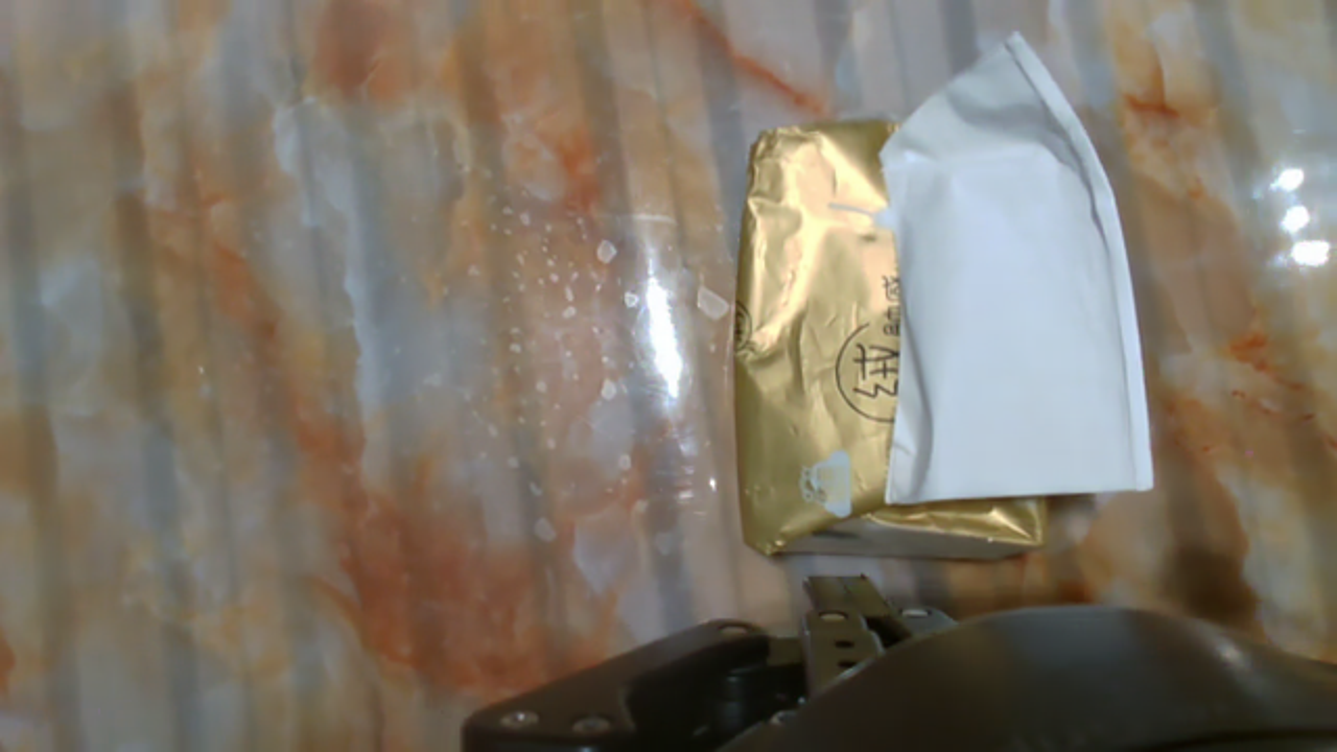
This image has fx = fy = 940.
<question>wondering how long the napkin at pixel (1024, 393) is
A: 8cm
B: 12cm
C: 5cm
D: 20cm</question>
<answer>B</answer>
